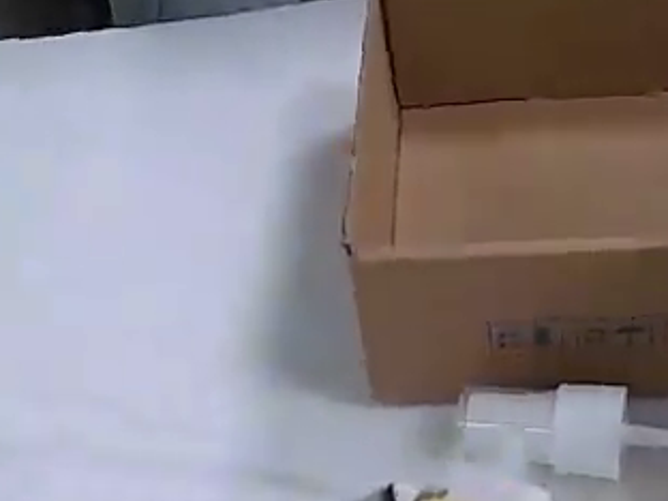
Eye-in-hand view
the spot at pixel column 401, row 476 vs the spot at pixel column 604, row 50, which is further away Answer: spot at pixel column 604, row 50
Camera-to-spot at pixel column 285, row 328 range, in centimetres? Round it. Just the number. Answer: 31
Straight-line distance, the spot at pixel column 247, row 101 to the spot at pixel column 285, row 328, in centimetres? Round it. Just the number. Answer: 13
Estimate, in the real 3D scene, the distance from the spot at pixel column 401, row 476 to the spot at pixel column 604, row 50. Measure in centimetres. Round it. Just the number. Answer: 20
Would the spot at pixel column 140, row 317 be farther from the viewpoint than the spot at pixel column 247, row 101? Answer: no
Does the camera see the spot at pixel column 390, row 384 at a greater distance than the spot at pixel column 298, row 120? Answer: no
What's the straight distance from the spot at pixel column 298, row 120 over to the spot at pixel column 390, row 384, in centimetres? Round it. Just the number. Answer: 15
